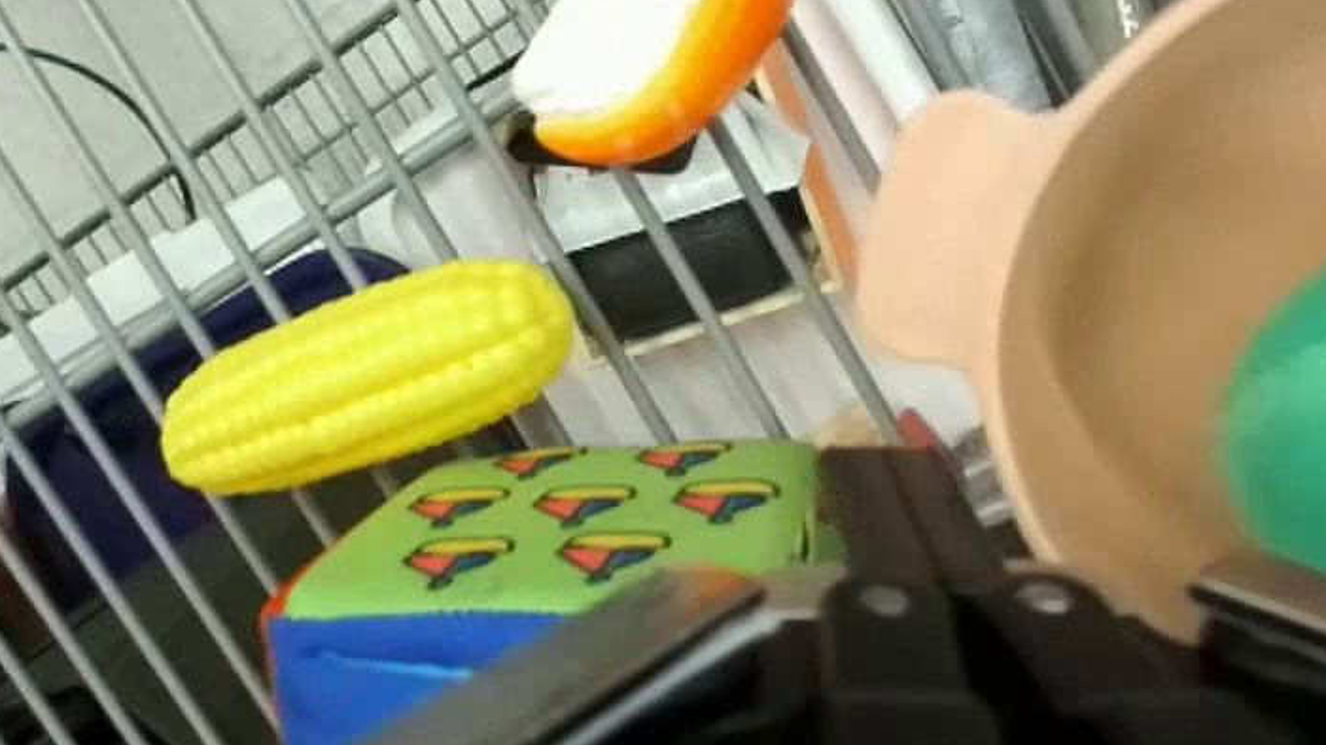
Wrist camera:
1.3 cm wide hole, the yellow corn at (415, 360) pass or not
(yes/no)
no
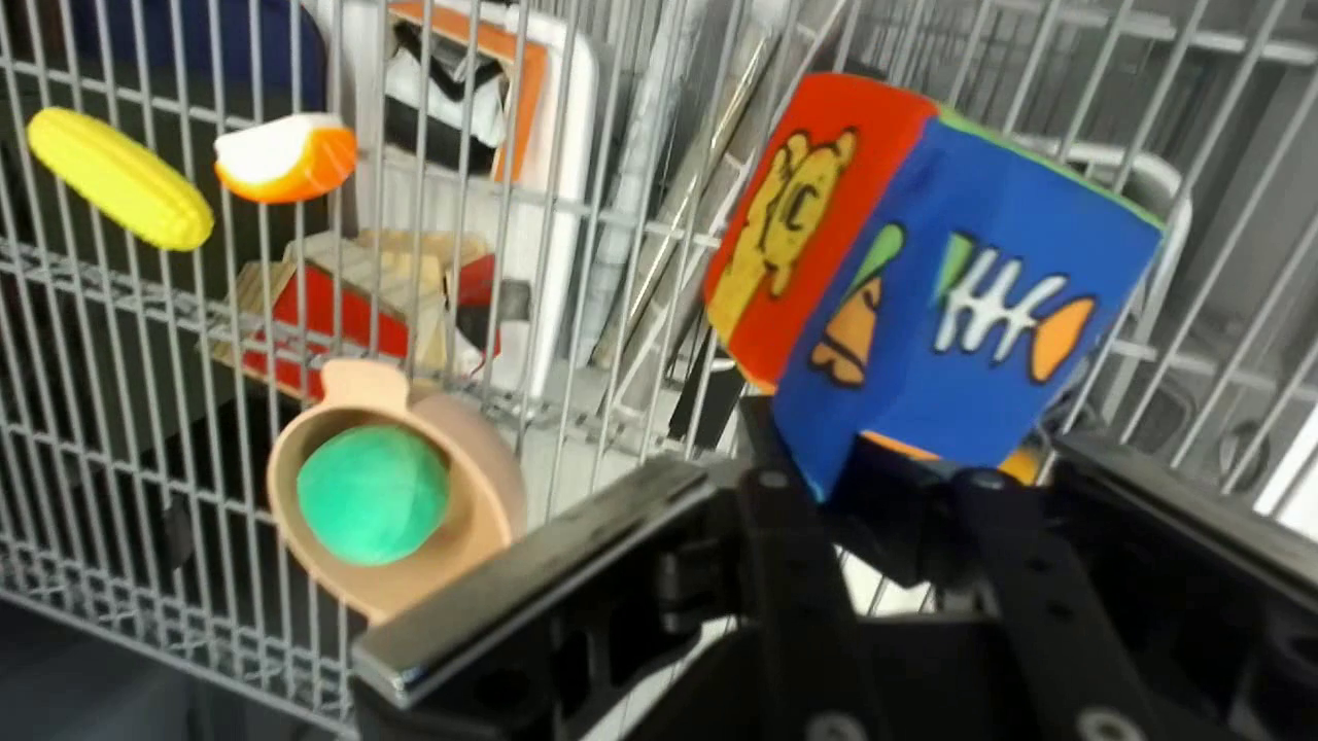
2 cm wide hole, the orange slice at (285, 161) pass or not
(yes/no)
no
